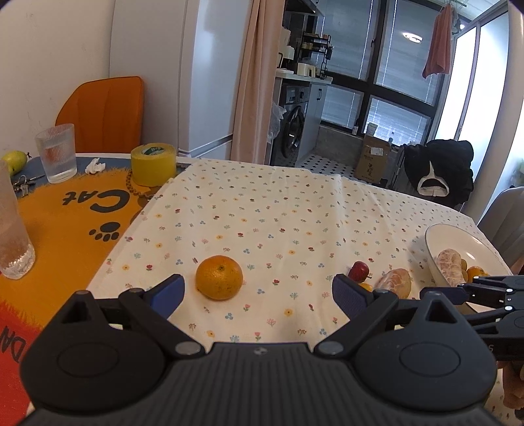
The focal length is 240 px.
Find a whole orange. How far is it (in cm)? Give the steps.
Position in the image: (219, 278)
Opposite edges: (198, 267), (240, 288)
Size in pixels = sqrt((240 - 198)^2 + (288 - 267)^2) = 47 px
Physical size: about 4.2 cm
Depth = focal length * physical size / size in pixels = 240 * 4.2 / 47 = 21.4 cm
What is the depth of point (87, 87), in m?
0.75
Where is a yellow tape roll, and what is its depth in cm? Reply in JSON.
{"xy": [153, 162], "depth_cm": 35.5}
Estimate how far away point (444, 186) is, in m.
0.97
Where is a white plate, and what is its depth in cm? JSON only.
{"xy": [441, 235], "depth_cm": 31.6}
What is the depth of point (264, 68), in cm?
101.8
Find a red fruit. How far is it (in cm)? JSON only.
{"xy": [359, 271], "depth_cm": 25.1}
